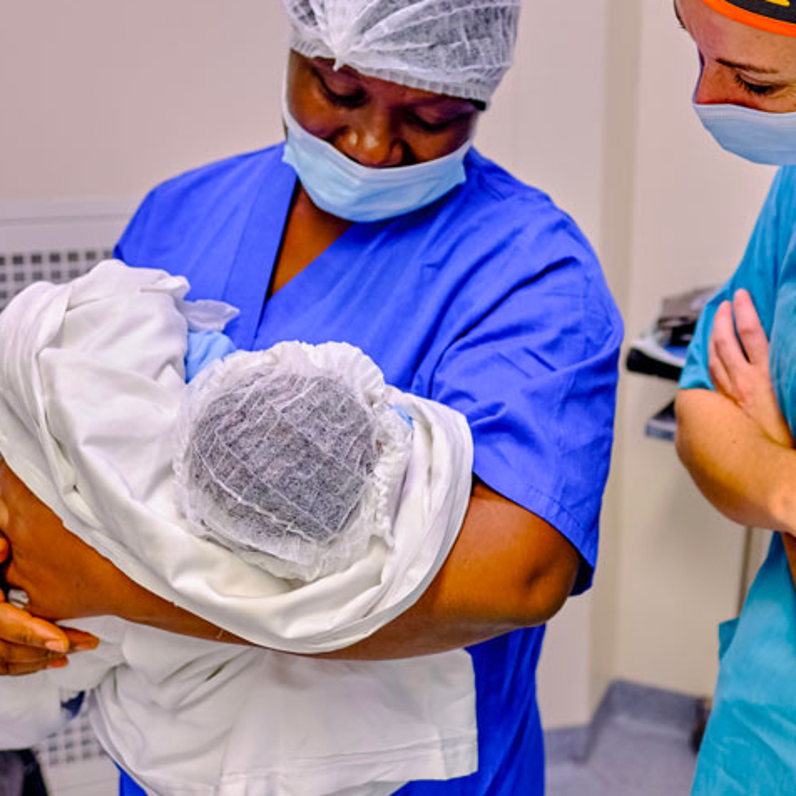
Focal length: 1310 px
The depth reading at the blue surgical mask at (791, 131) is 98.5cm.
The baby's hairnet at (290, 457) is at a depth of 80.8cm.
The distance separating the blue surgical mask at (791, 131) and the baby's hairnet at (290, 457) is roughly 44.7cm.
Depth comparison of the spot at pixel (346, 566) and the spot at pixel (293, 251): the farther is the spot at pixel (293, 251).
